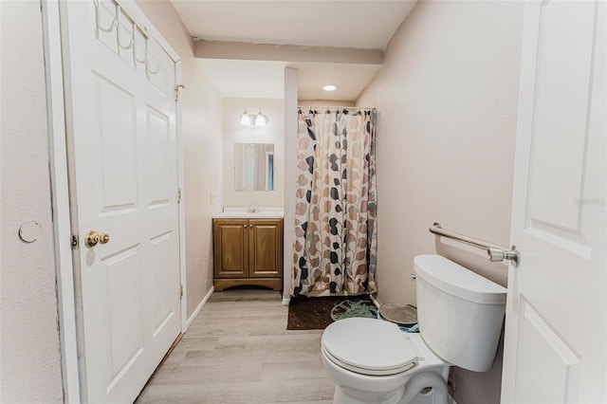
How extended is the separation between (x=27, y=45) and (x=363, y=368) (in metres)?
1.62

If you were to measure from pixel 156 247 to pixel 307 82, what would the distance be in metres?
2.18

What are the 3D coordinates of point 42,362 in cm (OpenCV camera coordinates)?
(-87, 54, 87)

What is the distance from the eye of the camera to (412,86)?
1798 mm

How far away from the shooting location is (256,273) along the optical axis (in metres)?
2.83

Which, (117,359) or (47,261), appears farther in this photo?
(117,359)

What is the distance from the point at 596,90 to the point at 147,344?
6.72 ft

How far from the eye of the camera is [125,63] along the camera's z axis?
1280 millimetres

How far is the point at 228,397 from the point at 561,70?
6.21ft

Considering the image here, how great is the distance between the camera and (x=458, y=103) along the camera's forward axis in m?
1.29

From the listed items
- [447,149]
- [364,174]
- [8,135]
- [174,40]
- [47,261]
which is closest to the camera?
[8,135]

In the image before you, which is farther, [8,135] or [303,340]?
[303,340]

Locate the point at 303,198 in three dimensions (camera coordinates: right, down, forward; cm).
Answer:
(0, -3, 253)

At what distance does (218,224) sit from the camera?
9.18 ft

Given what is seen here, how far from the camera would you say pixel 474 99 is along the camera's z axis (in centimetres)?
118

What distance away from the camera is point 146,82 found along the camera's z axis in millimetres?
1466

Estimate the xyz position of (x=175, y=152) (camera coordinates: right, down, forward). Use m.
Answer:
(-0.91, -0.36, 1.85)

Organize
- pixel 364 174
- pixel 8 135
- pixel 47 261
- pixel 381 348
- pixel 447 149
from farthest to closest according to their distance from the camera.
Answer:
pixel 364 174 > pixel 447 149 > pixel 381 348 > pixel 47 261 > pixel 8 135

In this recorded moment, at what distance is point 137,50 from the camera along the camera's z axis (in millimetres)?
1386

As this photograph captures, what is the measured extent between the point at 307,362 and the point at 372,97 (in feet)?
8.04

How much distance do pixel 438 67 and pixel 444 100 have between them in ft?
0.69

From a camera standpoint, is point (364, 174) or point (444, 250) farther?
point (364, 174)

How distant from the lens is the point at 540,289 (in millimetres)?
628
